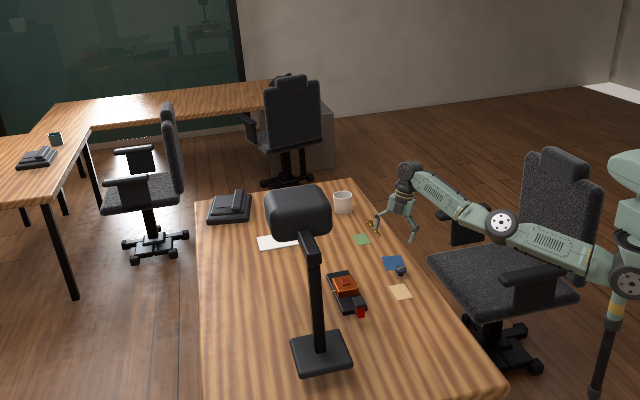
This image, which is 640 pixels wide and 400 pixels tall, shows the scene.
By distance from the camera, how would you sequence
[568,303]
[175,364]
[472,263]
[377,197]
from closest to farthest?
[568,303]
[472,263]
[175,364]
[377,197]

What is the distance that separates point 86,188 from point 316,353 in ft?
13.084

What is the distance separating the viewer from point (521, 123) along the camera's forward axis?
5.661 m

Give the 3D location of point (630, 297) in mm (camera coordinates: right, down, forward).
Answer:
(828, 260, 1365)

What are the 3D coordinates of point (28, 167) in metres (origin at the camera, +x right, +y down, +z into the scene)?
(-1.815, -0.202, 3.185)

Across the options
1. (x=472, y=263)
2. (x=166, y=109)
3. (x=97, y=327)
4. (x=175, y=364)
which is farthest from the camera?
(x=166, y=109)

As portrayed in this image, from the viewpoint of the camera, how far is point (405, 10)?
19.305 feet

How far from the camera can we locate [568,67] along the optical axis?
6695 millimetres

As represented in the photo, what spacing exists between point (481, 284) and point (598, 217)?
1.807 feet

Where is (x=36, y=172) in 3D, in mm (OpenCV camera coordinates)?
(-1745, -169, 3149)

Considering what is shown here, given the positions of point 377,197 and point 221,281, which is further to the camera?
point 377,197

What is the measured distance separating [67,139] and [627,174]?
3564 mm

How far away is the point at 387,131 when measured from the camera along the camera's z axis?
5701 millimetres

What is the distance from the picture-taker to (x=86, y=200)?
178.33 inches

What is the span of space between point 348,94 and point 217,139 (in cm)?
164.8

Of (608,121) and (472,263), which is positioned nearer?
(472,263)

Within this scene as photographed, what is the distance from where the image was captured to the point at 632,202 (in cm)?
138.4

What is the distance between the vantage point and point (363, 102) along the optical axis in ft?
20.439

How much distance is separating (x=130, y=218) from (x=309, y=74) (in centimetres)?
278.3

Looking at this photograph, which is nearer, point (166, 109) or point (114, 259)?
point (166, 109)

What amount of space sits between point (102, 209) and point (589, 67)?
6341 millimetres

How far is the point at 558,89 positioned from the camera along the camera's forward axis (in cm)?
680.4

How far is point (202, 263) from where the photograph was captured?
209.0cm
